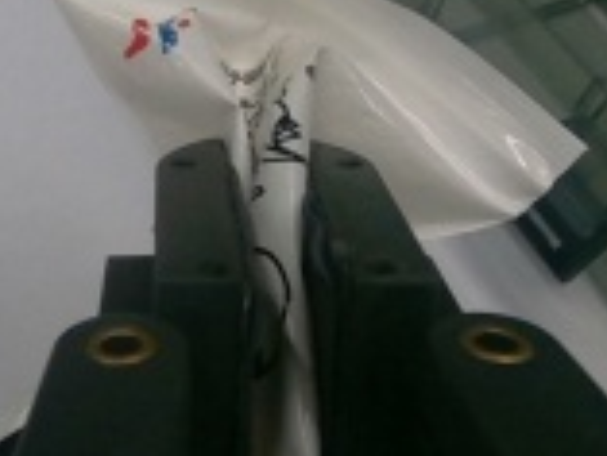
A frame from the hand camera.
The spot at (172, 411) vs the spot at (237, 13), which is nearer the lens? Format: JSON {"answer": "spot at (172, 411)"}
What is the depth value of the crumpled white plastic packet at pixel (299, 59), in cm? Format: JSON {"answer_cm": 10}
Looking at this photo, what's the depth of the spot at (353, 83), in cm? Format: JSON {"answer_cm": 10}
Please report the distance between the lens and the spot at (195, 1). I need it in cm. Format: JSON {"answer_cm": 9}
I want to know how far the spot at (172, 411) is from the spot at (260, 83). I need it in cm. Format: JSON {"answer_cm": 5}
Could you figure out which of the spot at (32, 299) and the spot at (407, 380) is farther away? Format: JSON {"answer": "spot at (32, 299)"}
Estimate depth: the spot at (260, 83). I need it in cm. Format: JSON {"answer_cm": 9}
